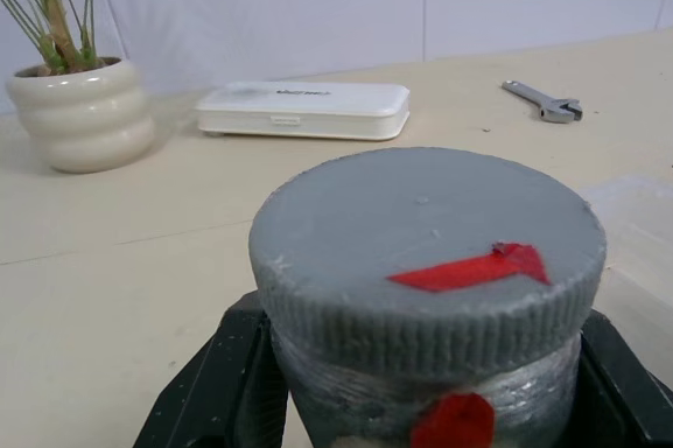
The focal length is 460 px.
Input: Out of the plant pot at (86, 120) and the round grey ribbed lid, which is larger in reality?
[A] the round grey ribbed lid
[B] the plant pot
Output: B
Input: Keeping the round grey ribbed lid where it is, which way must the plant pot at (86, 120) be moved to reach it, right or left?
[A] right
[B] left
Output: A
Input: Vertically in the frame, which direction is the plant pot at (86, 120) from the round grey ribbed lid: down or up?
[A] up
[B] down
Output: A
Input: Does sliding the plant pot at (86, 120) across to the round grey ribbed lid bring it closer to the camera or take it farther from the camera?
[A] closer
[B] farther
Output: A
